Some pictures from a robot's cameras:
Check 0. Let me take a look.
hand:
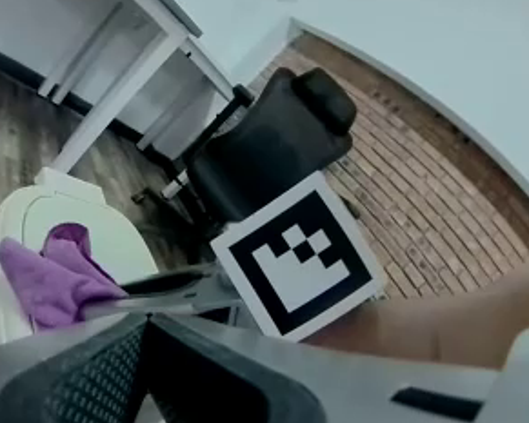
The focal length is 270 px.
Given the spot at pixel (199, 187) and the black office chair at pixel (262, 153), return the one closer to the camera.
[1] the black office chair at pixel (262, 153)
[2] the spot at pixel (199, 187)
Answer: 2
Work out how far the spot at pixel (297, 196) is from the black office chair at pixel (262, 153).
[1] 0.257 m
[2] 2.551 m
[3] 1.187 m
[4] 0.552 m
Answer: 3
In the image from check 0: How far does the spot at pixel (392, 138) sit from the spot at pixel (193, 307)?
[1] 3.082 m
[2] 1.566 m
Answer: 2
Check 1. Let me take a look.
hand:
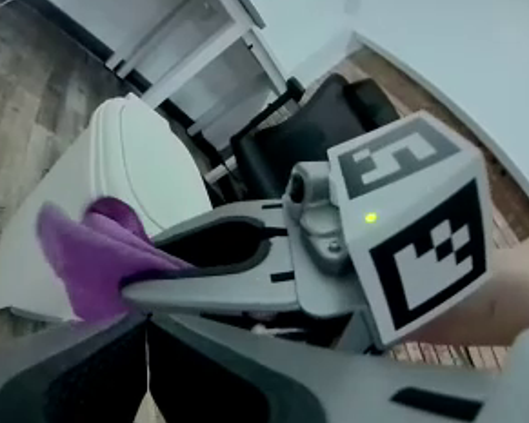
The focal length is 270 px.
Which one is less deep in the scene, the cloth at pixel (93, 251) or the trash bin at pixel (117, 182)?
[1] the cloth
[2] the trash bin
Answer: 1
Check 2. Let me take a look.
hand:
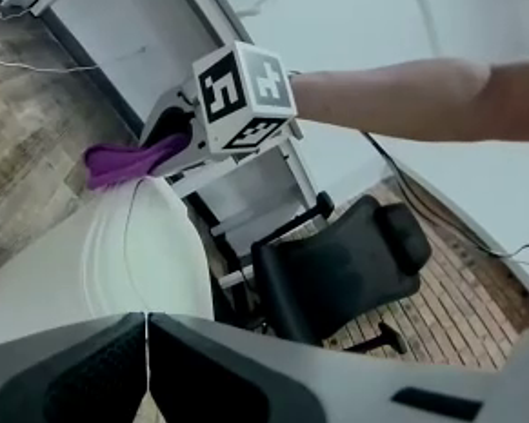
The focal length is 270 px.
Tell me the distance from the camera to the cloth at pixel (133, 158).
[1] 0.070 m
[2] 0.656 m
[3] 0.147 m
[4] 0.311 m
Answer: 4
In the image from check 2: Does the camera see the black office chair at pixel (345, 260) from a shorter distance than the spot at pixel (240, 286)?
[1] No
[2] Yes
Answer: 2
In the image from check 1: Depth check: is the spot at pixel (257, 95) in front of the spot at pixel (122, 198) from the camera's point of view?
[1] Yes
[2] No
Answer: 2
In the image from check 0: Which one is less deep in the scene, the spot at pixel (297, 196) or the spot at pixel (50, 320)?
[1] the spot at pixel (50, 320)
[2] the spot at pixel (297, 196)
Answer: 2
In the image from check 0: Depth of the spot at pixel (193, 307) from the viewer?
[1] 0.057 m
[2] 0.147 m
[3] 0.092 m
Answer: 2
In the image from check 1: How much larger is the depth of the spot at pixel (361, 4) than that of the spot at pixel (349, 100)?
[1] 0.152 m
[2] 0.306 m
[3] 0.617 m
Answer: 2
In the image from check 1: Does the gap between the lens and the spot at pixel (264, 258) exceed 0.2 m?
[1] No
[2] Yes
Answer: 1
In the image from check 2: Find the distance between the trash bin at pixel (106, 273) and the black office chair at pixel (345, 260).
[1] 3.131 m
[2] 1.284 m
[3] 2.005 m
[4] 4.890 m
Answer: 2
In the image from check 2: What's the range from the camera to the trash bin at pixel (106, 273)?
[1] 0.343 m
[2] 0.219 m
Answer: 2
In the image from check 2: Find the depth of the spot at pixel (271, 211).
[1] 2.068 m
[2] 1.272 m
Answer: 1
